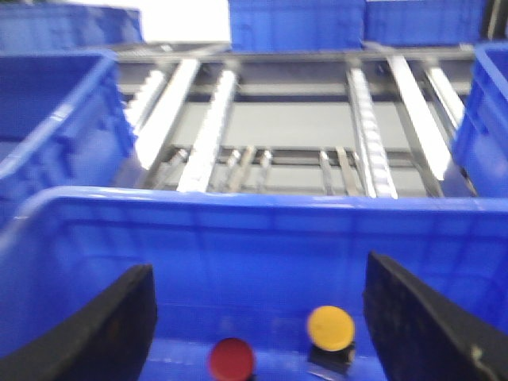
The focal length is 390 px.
Prompt: Laying a cloth over one half of the frame, right or left, which half leaves the part of the blue box near [399, 23] uncovered?
Response: left

Prompt: Dragging the mouse pointer from the red domed button near [232, 356] to the yellow button near [330, 327] in this image, which way would it move, left or right?
Response: right

